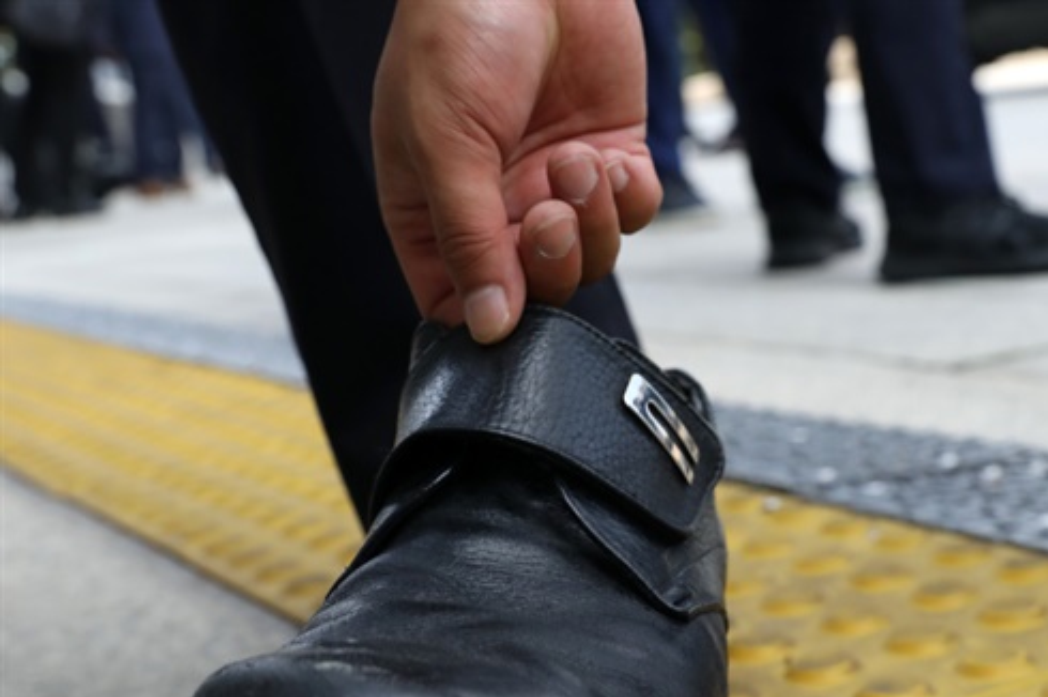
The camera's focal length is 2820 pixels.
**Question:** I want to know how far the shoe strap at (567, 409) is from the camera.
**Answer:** 25.0 inches

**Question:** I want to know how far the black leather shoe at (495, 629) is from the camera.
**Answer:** 23.4 inches

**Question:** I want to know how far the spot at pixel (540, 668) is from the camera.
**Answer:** 22.9 inches

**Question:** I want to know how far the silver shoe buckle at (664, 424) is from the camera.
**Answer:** 25.8 inches

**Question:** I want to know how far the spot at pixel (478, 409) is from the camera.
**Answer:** 24.7 inches

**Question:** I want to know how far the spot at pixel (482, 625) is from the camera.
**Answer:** 23.5 inches

